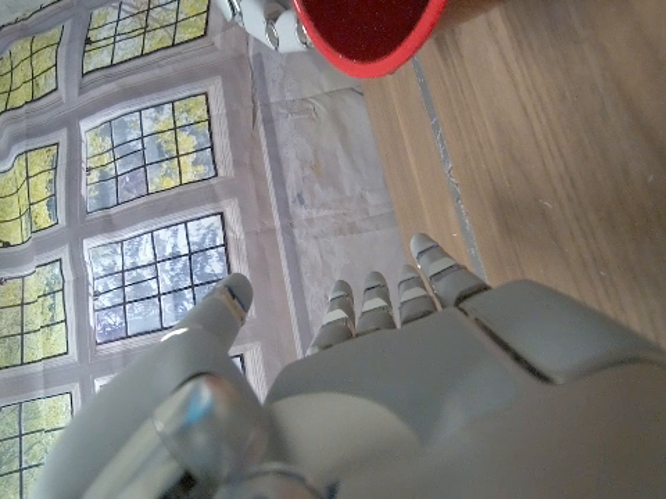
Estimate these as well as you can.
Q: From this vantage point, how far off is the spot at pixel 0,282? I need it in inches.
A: 22.9 inches
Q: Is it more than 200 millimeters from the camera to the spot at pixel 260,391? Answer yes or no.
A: yes
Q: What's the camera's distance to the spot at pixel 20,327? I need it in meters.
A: 0.567 meters
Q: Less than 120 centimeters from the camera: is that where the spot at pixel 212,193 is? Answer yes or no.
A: yes
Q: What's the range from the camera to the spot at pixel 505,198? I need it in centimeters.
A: 19.5 centimeters
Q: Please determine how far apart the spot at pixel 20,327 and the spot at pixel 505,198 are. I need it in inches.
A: 32.1 inches
